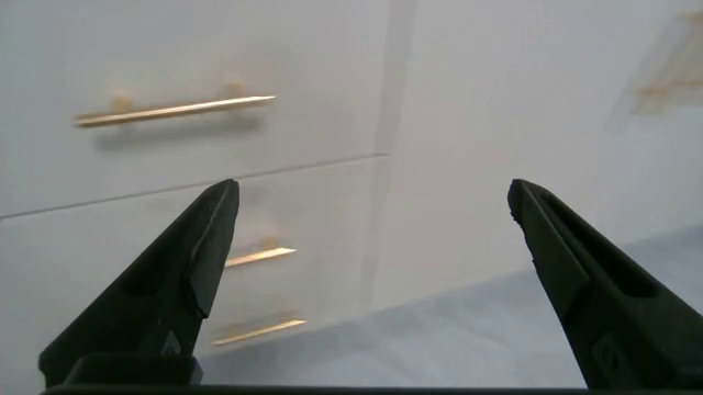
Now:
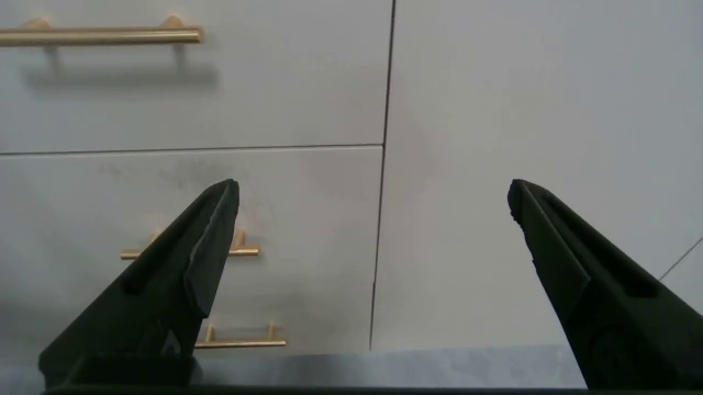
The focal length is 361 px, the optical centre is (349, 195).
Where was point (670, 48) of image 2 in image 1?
[533, 90]
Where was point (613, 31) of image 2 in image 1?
[504, 85]
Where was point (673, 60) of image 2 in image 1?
[536, 96]
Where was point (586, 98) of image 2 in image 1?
[494, 121]
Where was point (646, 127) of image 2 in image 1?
[528, 133]
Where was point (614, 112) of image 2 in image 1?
[510, 127]
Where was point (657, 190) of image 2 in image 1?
[540, 168]
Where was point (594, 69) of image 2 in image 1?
[497, 105]
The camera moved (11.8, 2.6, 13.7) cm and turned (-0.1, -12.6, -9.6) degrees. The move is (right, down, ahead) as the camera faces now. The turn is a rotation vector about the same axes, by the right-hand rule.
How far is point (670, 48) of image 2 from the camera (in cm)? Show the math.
In image 1: (533, 90)
Lens distortion: small
With the camera's turn undone = (533, 90) rotated by (0.1, 12.6, 9.6) degrees = (666, 117)
Shift in y = 117 − 48 = 69 px
Pixels from centre = 117 − 195 = -78 px
Depth = (focal length × move down − pixels from centre × move ahead) ÷ shift = (361 × 2.6 − (-78) × 13.7) ÷ 69 = (938.6 − (-1068.6)) ÷ 69 = 2007.2 ÷ 69 = 29.1 cm
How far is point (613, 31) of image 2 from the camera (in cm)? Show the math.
In image 1: (504, 85)
Lens distortion: small
With the camera's turn undone = (504, 85) rotated by (0.1, 12.6, 9.6) degrees = (629, 107)
Shift in y = 107 − 31 = 76 px
Pixels from centre = 107 − 195 = -88 px
Depth = (focal length × move down − pixels from centre × move ahead) ÷ shift = (361 × 2.6 − (-88) × 13.7) ÷ 76 = (938.6 − (-1205.6)) ÷ 76 = 2144.2 ÷ 76 = 28.2 cm
